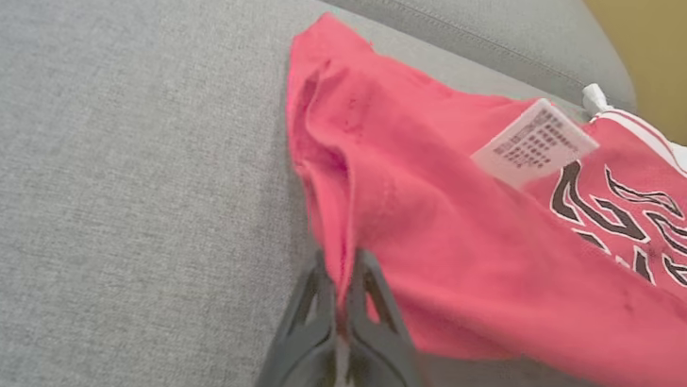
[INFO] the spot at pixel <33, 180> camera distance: 168 mm
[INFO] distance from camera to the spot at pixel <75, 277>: 150 mm
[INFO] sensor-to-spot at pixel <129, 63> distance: 227 mm
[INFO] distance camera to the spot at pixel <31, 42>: 214 mm
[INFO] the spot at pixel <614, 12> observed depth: 820 mm
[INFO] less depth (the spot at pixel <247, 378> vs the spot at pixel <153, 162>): the spot at pixel <247, 378>
